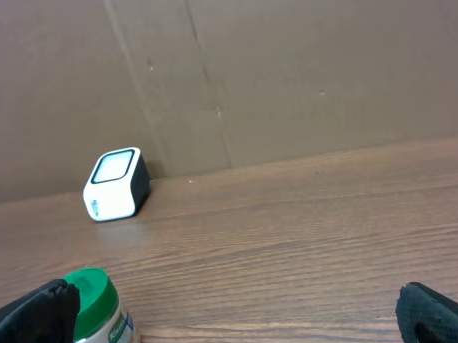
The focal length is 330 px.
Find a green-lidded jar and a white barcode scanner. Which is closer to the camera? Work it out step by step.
Green-lidded jar: at (105, 336), depth ~ 26.4 cm
White barcode scanner: at (117, 188), depth ~ 55.0 cm
Compare the depths: 26.4 < 55.0
Closer to the camera: green-lidded jar
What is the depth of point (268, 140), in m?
0.624
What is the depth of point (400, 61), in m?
0.522
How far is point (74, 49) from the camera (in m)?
0.603
